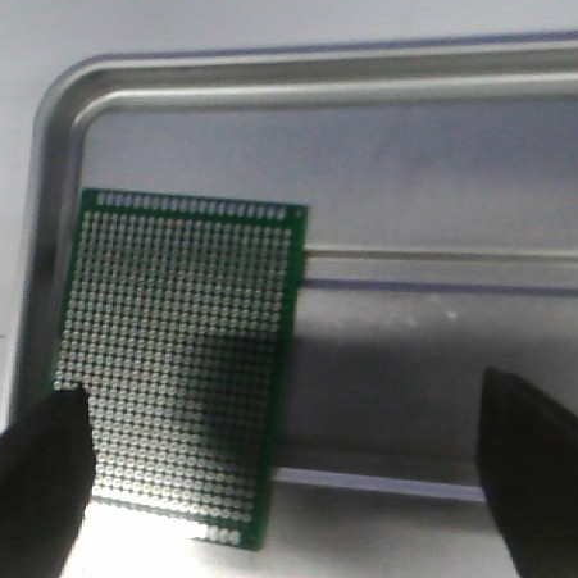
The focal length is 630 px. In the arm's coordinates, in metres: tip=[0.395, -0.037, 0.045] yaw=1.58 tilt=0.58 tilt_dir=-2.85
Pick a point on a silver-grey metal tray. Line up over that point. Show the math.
Silver-grey metal tray: pixel (491, 186)
Where the gripper would land: (314, 418)
Offset right in the picture ≈ 0.044 m
Offset up in the picture ≈ 0.053 m
Picture right, in the arm's axes = (cos(yaw), sin(yaw)) = (cos(1.58), sin(1.58)) = (-0.009, 1.000)
Picture up, in the arm's axes = (-sin(yaw), cos(yaw)) = (-1.000, -0.009)
Move = offset right × picture right + offset up × picture up = 0.044 × (-0.009, 1.000) + 0.053 × (-1.000, -0.009) = (-0.053, 0.044) m
Target = tip + move = (0.395, -0.037) + (-0.053, 0.044) = (0.342, 0.007) m
Length of the move = √((-0.053)² + 0.044²) = 0.069 m
Already lined up (within 0.02 m)? 0.069 ≥ 0.02, so no
